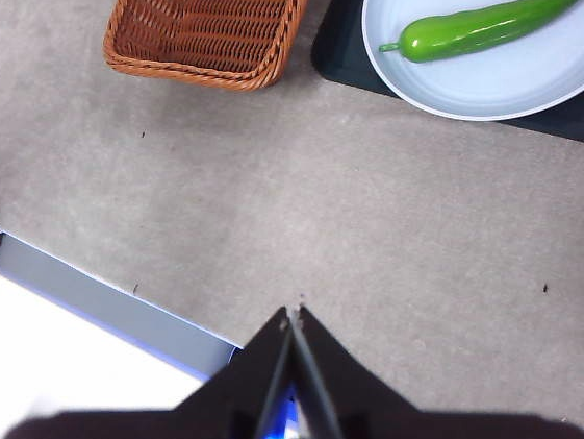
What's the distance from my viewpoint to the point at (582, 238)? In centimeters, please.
32.0 centimeters.
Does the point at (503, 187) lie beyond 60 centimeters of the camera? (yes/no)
No.
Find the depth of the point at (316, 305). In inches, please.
14.9 inches.
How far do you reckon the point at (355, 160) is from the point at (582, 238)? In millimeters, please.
174 millimeters.
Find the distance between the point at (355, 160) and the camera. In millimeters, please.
394 millimeters.
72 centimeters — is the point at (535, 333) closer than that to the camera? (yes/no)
Yes.
